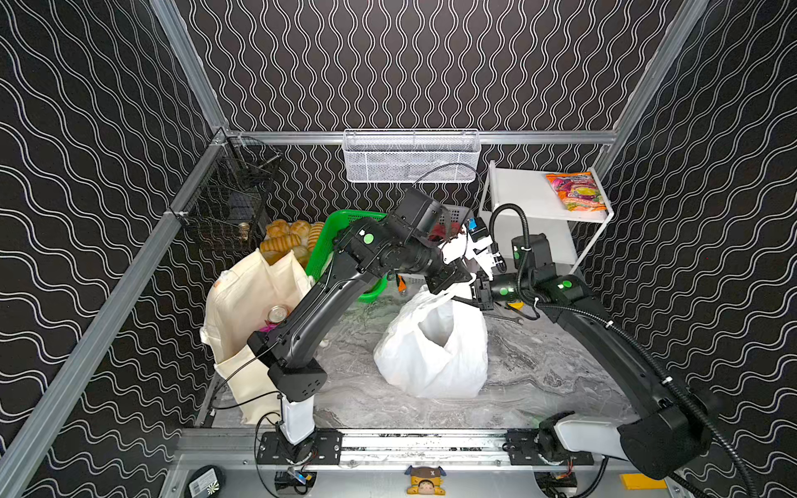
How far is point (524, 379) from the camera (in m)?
0.87
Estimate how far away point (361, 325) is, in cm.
97.2
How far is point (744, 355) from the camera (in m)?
0.59
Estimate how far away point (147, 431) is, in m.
0.67
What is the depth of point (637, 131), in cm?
88.7
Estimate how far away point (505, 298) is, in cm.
63.2
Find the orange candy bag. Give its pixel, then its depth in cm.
(579, 191), 81.2 cm
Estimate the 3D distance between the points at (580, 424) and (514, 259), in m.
0.34
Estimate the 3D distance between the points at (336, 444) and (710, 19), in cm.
129.6
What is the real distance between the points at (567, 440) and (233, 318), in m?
0.81
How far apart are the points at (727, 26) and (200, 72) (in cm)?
120.5
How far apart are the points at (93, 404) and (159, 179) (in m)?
0.47
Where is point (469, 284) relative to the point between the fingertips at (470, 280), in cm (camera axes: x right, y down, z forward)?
0.2, 1.0, 1.8
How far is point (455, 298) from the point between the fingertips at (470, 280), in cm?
7.1
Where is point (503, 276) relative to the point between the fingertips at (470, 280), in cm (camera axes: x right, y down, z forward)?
7.1, -0.8, 1.6
